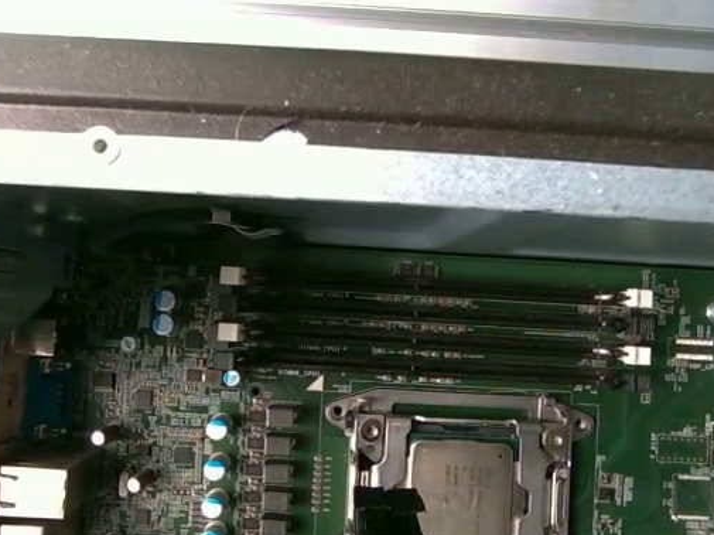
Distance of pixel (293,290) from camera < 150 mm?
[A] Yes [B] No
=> [B] No
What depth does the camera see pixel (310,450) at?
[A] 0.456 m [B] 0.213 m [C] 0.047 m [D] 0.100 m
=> [B] 0.213 m
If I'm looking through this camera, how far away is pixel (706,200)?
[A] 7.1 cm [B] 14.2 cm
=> [A] 7.1 cm
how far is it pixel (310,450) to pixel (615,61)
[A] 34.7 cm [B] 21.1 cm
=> [B] 21.1 cm
